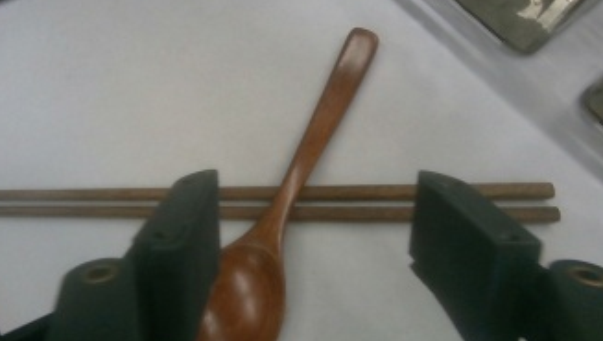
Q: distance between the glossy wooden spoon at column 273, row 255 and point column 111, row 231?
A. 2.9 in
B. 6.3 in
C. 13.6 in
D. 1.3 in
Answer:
A
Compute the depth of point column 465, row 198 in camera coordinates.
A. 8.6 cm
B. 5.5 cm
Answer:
A
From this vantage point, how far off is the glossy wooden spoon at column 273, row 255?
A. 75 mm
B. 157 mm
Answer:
B
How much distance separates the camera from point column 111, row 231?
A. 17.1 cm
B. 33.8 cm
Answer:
A
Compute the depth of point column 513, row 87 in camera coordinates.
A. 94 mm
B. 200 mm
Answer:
B
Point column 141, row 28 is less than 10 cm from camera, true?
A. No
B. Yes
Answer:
A
